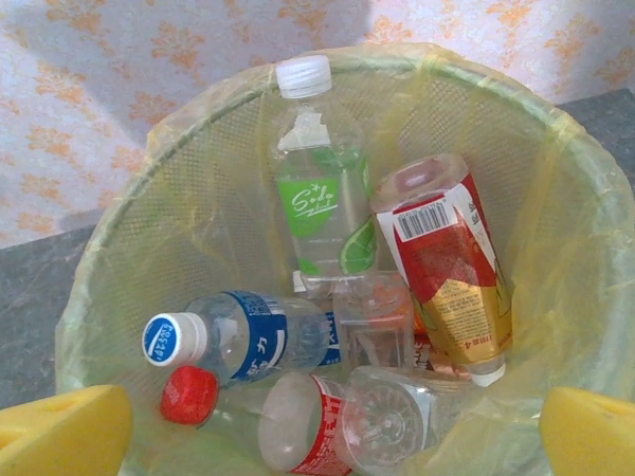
Before approaching the red label at (322, 462), how far must I move horizontally and vertically to be lined up (mm)? A rough figure will do. Tell me briefly. 8 mm left and 151 mm down, then it's aligned.
Measure the sideways offset of the bin at (195, 230) from the jaws. In mm, please. A rough figure will do. Tell me briefly. 98 mm left, more or less.
What's the approach distance from the fingertips to the red label at (322, 462) (mm)? A rough figure will do. Tell me briefly. 98 mm from the fingertips.
